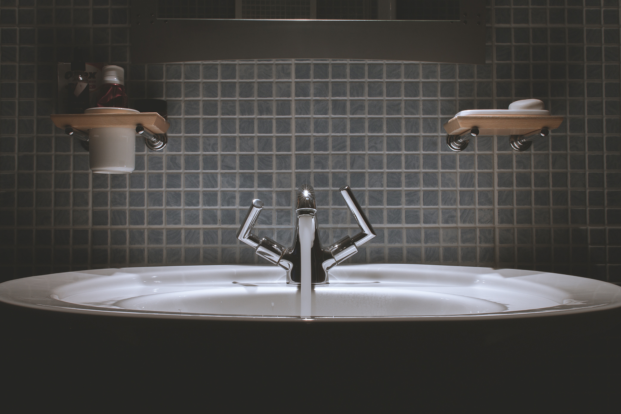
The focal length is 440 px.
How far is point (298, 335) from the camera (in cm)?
37.1
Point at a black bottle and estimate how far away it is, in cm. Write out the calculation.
Position in the image: (78, 89)
Opposite edges: (76, 113), (79, 61)
Size in pixels = √((79 − 76)² + (113 − 61)²) = 52 px
Actual size ≈ 7.9 cm
Depth = focal length × actual size ÷ size in pixels = 440 × 7.9 ÷ 52 = 66.8 cm
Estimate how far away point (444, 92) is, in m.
0.699
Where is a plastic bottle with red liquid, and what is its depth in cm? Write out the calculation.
Position in the image: (113, 88)
Opposite edges: (112, 107), (113, 65)
Size in pixels = √((113 − 112)² + (107 − 65)²) = 42 px
Actual size ≈ 6.1 cm
Depth = focal length × actual size ÷ size in pixels = 440 × 6.1 ÷ 42 = 63.9 cm
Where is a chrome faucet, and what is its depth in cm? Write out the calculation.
Position in the image: (316, 249)
Opposite edges: (237, 237), (374, 233)
Size in pixels = √((374 − 237)² + (237 − 233)²) = 137 px
Actual size ≈ 19.4 cm
Depth = focal length × actual size ÷ size in pixels = 440 × 19.4 ÷ 137 = 62.3 cm
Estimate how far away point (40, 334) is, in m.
0.398
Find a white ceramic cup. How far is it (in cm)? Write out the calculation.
Position in the image: (112, 146)
Opposite edges: (108, 108), (114, 173)
Size in pixels = √((114 − 108)² + (173 − 108)²) = 65 px
Actual size ≈ 9.4 cm
Depth = focal length × actual size ÷ size in pixels = 440 × 9.4 ÷ 65 = 63.6 cm
